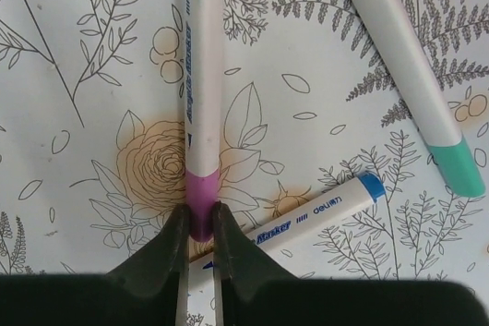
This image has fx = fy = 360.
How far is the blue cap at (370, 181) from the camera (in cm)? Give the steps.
True size: about 1.1 cm
Edge pixels: (364, 172), (381, 196)
Size in the image = sqrt((381 - 364)^2 + (196 - 172)^2) = 29 px
Distance from the camera = focal length * true size / size in the image = 360 * 1.1 / 29 = 13.7 cm
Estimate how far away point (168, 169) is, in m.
0.144
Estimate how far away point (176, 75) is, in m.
0.129
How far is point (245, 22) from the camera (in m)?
0.124
